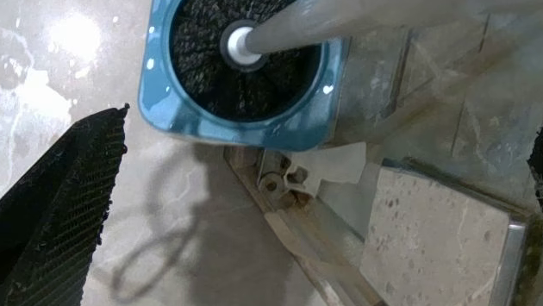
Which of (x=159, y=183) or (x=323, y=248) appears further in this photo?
(x=159, y=183)

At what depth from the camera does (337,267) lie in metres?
0.288

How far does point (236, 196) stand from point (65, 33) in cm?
18.6

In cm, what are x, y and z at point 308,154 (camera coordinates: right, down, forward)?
(2.1, 0.1, 31.4)

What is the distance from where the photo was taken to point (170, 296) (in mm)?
480

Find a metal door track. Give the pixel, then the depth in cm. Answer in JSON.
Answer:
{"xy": [377, 302], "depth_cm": 24.8}

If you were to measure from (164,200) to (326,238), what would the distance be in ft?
0.609

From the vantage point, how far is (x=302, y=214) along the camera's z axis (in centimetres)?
37.9

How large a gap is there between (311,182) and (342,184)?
0.035 metres

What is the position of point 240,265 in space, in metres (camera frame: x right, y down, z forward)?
(-0.027, 0.097, 0.486)

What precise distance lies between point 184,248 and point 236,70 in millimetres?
229

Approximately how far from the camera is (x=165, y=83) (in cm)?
28.1

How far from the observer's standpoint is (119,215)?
0.455 m

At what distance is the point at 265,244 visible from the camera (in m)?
0.486

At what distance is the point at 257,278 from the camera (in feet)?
1.611

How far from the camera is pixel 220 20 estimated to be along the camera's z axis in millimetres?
281

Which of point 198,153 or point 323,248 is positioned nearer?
point 323,248
